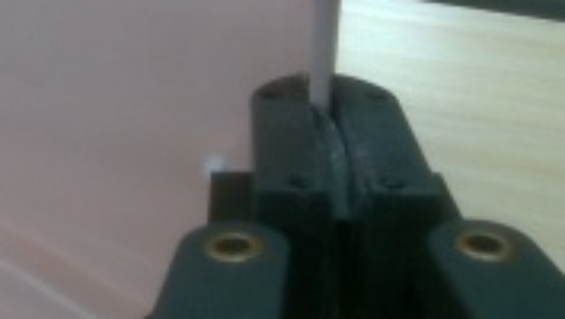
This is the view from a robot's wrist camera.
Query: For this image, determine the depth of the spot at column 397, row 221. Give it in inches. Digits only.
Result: 3
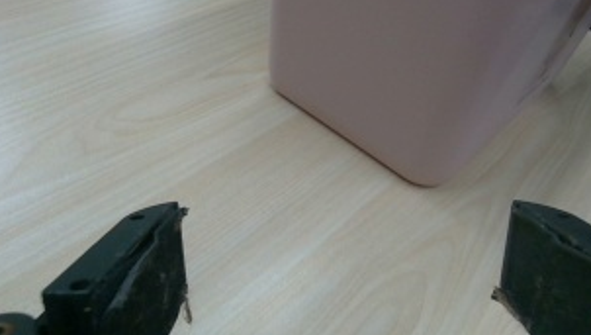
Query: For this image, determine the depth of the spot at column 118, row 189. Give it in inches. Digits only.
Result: 9
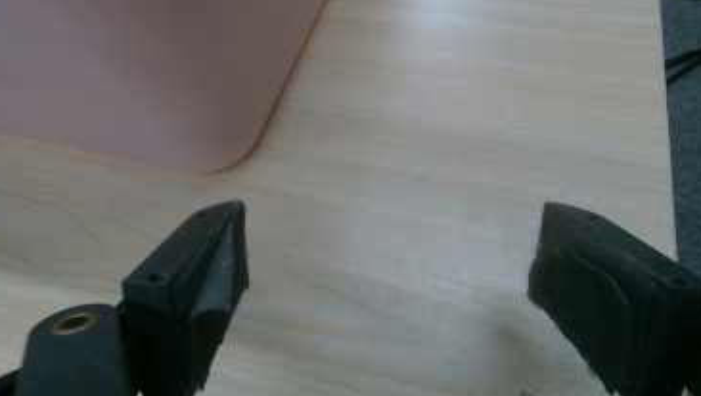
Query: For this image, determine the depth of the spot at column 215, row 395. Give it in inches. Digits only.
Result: 5
